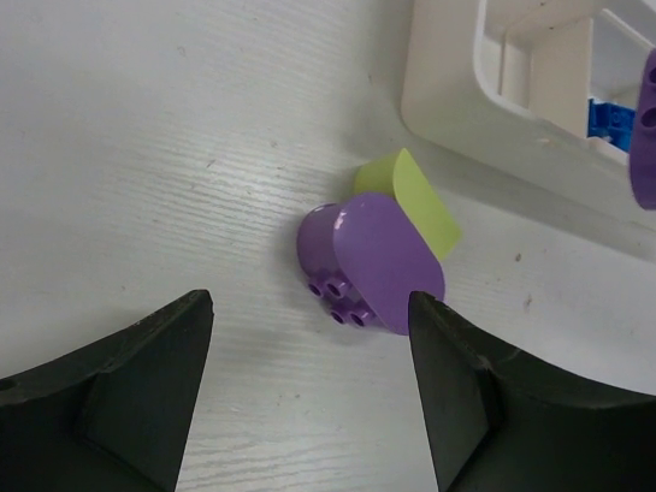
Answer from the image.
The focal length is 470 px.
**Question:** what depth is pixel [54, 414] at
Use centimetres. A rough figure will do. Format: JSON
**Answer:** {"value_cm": 6}

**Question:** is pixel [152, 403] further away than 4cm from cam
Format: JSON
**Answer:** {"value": true}

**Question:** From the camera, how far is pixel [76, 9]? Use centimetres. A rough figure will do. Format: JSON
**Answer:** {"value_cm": 17}

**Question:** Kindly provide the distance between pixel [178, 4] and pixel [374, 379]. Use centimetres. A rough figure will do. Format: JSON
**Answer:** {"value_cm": 18}

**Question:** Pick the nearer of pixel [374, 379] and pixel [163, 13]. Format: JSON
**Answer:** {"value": "pixel [163, 13]"}

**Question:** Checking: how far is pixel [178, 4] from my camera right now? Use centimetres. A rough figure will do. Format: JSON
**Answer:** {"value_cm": 19}

